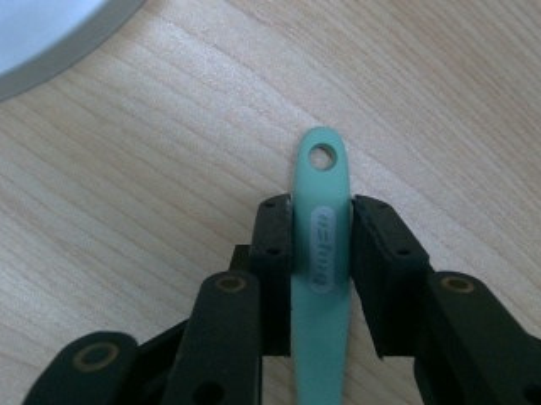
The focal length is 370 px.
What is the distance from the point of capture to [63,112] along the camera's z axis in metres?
0.11

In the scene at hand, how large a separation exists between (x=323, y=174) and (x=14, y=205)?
9.1 cm

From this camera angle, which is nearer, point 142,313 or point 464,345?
point 464,345

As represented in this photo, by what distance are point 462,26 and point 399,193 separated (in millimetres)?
54

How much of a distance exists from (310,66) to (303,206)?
4.6 centimetres

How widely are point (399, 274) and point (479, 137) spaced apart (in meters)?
0.07

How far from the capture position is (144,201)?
4.36 inches

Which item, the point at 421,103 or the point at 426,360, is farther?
the point at 421,103

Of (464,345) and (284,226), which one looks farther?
(284,226)

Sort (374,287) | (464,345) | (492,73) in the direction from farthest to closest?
1. (492,73)
2. (374,287)
3. (464,345)

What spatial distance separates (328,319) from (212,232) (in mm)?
43

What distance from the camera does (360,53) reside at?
0.354 ft

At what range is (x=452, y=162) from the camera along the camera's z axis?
109mm

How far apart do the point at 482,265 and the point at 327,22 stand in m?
0.09

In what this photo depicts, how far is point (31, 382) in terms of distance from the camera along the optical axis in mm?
114

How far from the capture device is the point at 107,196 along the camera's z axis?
0.363ft

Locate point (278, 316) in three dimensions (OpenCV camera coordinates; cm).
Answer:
(0.2, 2.3, 7.3)

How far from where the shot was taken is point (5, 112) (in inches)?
4.32

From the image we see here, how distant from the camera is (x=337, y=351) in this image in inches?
3.56

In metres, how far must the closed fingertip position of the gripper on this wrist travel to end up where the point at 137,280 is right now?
0.06

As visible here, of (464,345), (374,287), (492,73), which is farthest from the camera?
(492,73)

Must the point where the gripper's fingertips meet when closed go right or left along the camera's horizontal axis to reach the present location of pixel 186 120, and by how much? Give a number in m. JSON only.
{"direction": "left", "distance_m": 0.039}

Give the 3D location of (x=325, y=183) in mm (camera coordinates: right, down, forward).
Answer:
(13, -5, 89)

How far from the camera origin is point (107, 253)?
0.366 ft

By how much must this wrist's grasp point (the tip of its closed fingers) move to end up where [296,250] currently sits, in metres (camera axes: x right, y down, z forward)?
(-0.008, 0.005, -0.022)

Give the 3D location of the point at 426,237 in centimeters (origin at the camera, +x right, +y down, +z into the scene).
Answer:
(4.8, 1.1, 11.1)

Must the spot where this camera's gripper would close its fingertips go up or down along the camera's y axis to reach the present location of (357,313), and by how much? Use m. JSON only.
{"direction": "down", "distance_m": 0.024}
